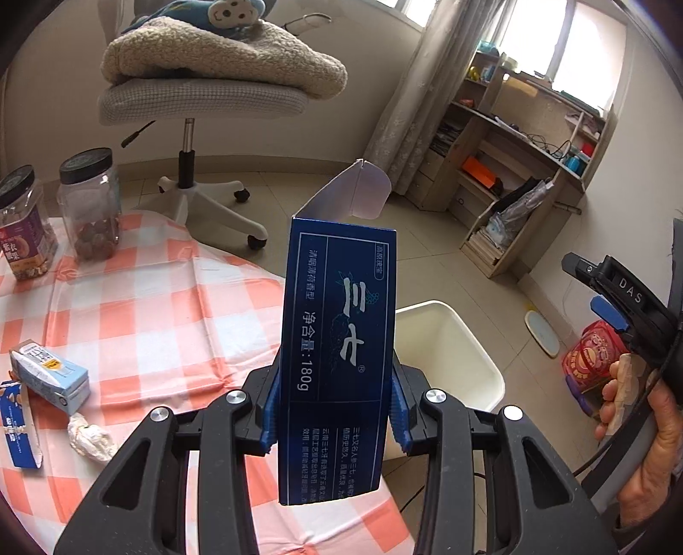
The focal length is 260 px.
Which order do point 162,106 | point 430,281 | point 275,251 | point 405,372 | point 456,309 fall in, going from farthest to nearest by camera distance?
1. point 430,281
2. point 456,309
3. point 275,251
4. point 162,106
5. point 405,372

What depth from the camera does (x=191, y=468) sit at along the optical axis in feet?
0.586

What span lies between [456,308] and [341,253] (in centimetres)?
97.7

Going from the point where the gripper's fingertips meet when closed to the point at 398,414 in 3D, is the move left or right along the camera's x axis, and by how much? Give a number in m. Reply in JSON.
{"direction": "right", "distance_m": 0.021}

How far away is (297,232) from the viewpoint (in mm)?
92

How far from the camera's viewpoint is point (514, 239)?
106.8 cm

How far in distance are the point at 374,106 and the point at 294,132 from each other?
1.645 ft

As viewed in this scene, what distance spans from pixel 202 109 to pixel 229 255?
0.925 ft

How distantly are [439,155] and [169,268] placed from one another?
4.881 ft

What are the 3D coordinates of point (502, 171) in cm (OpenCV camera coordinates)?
(102.9, -68.8, 128.7)

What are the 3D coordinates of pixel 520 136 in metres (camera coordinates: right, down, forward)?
(0.867, -0.689, 0.864)

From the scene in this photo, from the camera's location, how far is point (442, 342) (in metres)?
0.485

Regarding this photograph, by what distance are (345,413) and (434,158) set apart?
5.207 ft

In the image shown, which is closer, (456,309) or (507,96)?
(456,309)

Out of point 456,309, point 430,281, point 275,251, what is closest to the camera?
point 275,251

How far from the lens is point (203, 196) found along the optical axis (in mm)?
698

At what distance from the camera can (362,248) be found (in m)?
0.096

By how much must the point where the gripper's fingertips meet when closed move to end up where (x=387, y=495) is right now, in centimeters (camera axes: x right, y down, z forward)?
(5.6, 19.5, 8.1)

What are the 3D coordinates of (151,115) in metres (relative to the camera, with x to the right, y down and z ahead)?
(-0.310, -0.281, 0.292)

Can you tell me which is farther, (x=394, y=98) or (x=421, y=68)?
(x=394, y=98)

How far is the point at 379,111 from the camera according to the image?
129.8 centimetres

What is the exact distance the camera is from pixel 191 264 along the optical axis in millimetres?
350

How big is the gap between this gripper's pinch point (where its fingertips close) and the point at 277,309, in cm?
23.8

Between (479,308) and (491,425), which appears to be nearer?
(491,425)

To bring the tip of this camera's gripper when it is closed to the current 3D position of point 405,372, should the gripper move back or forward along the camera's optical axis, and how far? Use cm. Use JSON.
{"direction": "back", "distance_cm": 3.5}

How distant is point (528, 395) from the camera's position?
71.3 centimetres

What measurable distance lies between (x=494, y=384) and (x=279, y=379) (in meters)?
0.445
